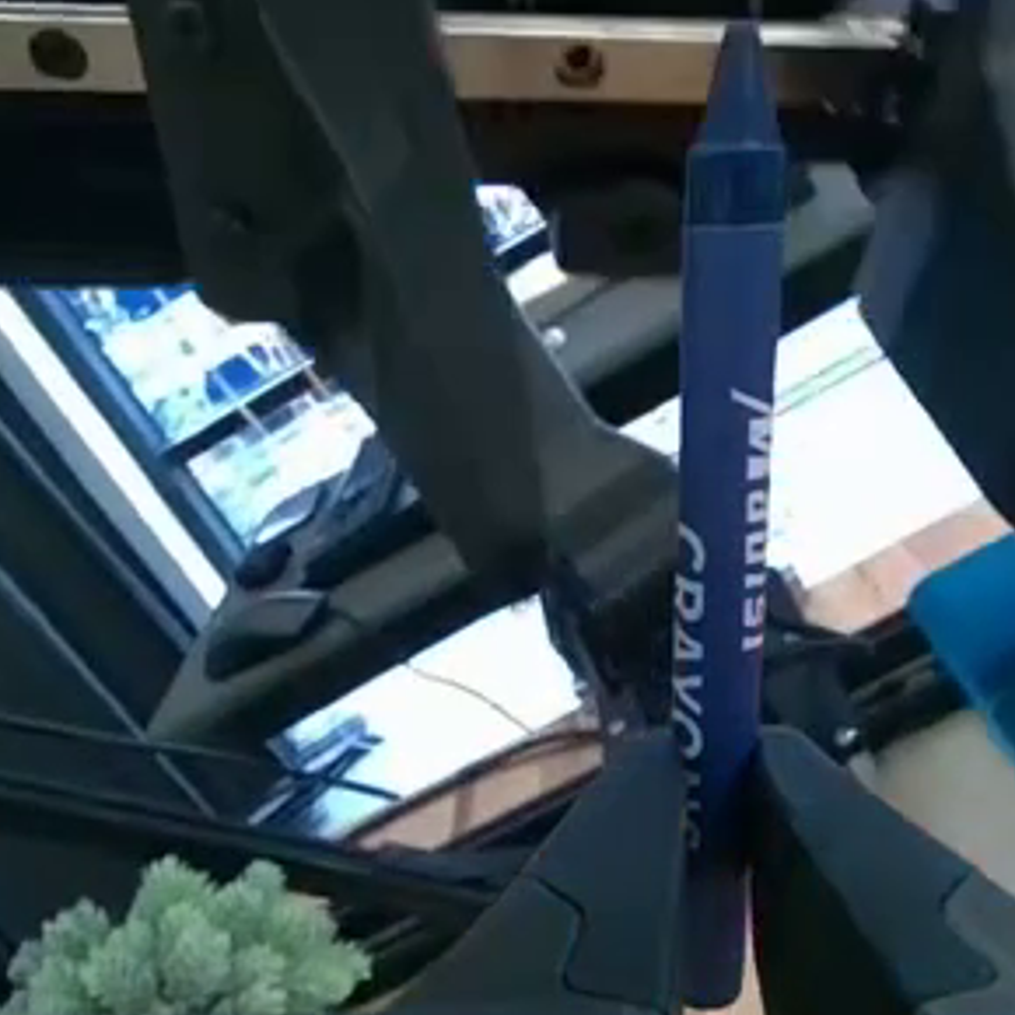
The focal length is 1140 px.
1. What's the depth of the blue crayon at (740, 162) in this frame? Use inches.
3.3 inches
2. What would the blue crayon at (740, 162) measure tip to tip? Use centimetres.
8.1 centimetres
